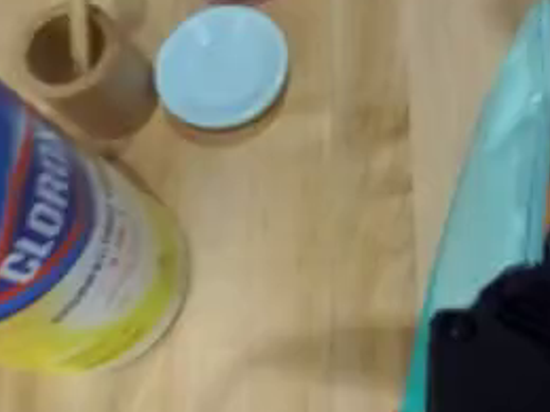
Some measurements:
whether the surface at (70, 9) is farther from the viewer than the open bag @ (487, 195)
Yes

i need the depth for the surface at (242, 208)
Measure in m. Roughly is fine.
0.45 m

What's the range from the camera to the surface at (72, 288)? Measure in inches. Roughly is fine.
13 in

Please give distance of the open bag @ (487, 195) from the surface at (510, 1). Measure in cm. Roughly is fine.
17 cm

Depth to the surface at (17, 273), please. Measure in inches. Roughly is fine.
12 in

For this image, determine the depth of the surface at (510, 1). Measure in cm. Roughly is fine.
45 cm

